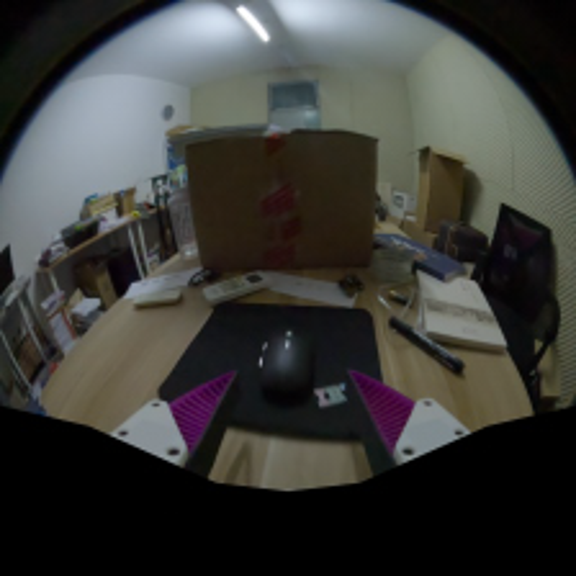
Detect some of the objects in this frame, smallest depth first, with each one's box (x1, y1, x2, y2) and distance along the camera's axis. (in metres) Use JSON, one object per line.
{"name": "black marker pen", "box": [388, 316, 465, 373], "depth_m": 0.223}
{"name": "black computer mouse", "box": [260, 329, 314, 406], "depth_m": 0.225}
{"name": "black mouse pad", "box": [159, 303, 381, 460], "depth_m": 0.306}
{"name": "white book", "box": [417, 270, 507, 350], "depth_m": 0.310}
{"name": "white paper sheet", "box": [267, 273, 355, 309], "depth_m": 0.431}
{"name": "white remote control", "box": [203, 273, 273, 306], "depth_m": 0.431}
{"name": "cardboard box", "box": [185, 131, 378, 273], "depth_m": 0.441}
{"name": "white paper sheet", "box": [123, 267, 201, 298], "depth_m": 0.496}
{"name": "clear plastic bottle", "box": [167, 172, 198, 260], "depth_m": 0.535}
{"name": "cardboard box", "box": [417, 147, 465, 234], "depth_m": 1.453}
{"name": "cardboard box", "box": [113, 188, 136, 216], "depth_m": 1.858}
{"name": "cardboard box", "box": [401, 213, 437, 247], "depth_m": 2.181}

